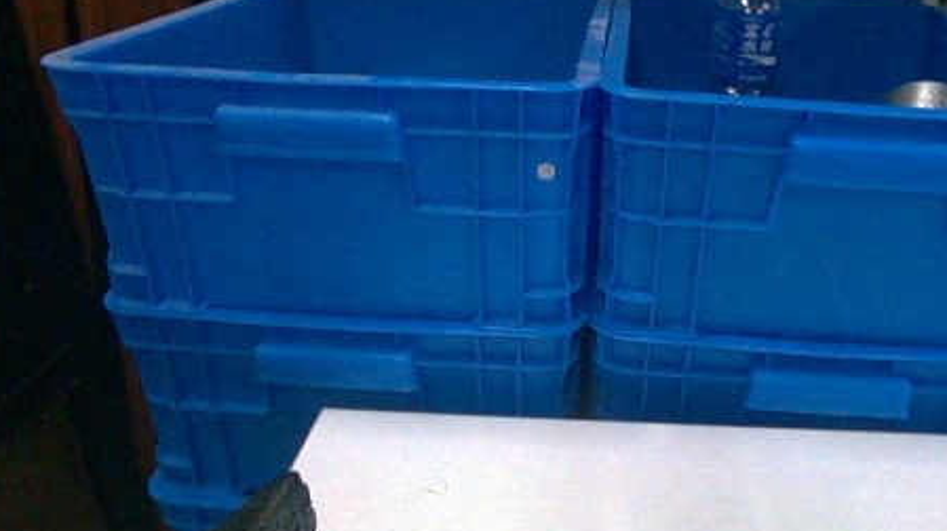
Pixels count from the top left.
### Distance of the blue crate near column 365, row 146 from the lens in centimetres? Just the number.
47.0

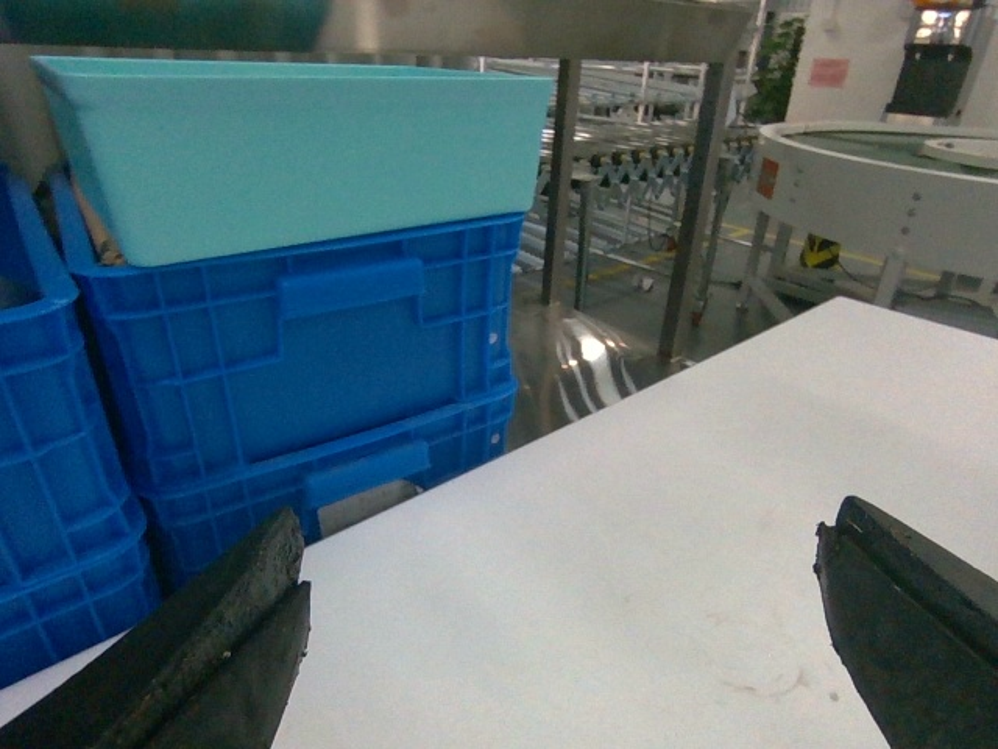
### Distance of the teal box from the lens in centimetres? Just the number.
35.2

